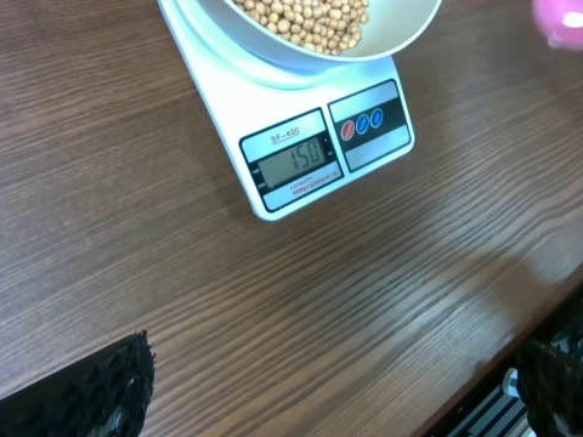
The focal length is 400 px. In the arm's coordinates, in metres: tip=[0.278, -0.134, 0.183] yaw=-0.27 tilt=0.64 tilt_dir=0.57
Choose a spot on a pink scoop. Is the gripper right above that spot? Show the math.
Pink scoop: pixel (582, 24)
Going straight down, the gripper lands at: (214, 267)
Offset right in the picture ≈ 0.229 m
Offset up in the picture ≈ 0.174 m
Picture right, in the arm's axes = (cos(yaw), sin(yaw)) = (cos(-0.27), sin(-0.27)) = (0.964, -0.267)
Picture up, in the arm's axes = (-sin(yaw), cos(yaw)) = (0.267, 0.964)
Move = offset right × picture right + offset up × picture up = 0.229 × (0.964, -0.267) + 0.174 × (0.267, 0.964) = (0.267, 0.107) m
Goal = tip + move = (0.278, -0.134) + (0.267, 0.107) = (0.545, -0.027) m
Length of the move = √(0.267² + 0.107²) = 0.288 m
Lined up (within 0.02 m)? 0.288 ≥ 0.02, so no
